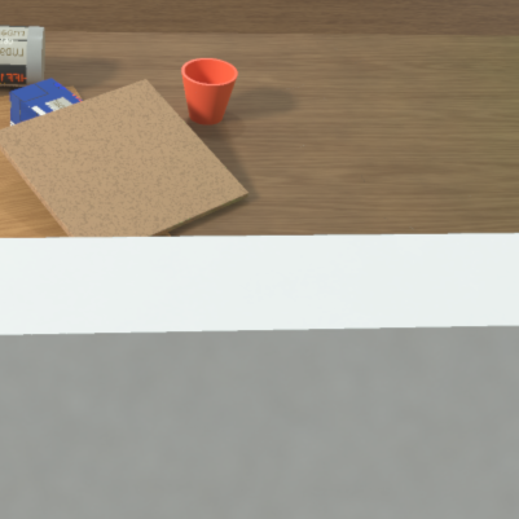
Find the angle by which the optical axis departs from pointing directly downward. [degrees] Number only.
53
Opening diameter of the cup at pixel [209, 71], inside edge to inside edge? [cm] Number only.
5
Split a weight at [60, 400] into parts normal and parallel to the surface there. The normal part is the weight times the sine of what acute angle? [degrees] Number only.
0
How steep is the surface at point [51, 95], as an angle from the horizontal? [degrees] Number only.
0
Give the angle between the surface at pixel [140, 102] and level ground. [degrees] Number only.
17
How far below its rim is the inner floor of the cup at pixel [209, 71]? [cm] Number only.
5
